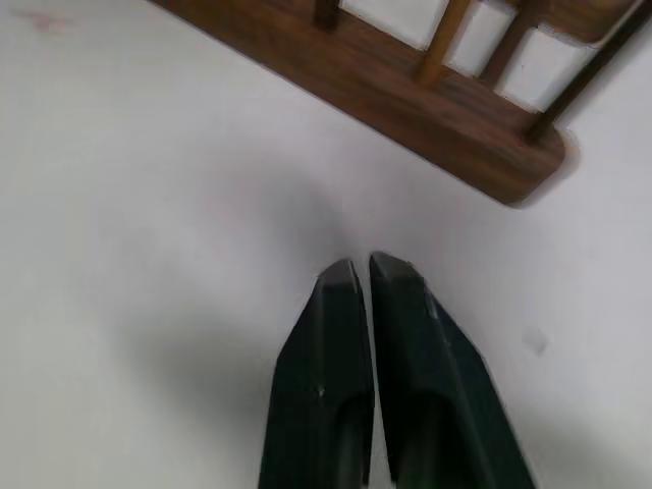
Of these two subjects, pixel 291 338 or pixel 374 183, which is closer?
pixel 291 338

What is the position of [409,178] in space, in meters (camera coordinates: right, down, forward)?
(0.026, -0.020, 0.121)

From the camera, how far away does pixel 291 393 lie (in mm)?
61

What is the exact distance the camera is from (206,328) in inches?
3.66

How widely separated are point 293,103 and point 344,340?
0.299ft

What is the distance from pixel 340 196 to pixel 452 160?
0.038 m

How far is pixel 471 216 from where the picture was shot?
0.119m

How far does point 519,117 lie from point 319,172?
0.063 m

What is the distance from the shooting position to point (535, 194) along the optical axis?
124 millimetres

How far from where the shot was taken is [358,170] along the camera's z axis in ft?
0.396

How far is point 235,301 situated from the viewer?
0.098m

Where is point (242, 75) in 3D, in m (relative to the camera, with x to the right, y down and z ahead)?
(-0.026, -0.056, 0.133)

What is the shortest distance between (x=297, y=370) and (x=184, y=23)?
0.432 feet

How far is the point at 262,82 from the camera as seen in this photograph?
0.133 meters

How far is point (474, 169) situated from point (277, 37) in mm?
75

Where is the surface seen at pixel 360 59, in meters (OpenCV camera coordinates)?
(0.012, -0.057, 0.123)

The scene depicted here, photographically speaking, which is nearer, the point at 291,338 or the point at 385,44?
the point at 291,338

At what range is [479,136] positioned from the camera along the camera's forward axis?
0.385 ft

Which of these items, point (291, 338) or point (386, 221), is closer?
point (291, 338)

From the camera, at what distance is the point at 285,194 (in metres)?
0.114

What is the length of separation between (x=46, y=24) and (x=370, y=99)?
4.38 inches
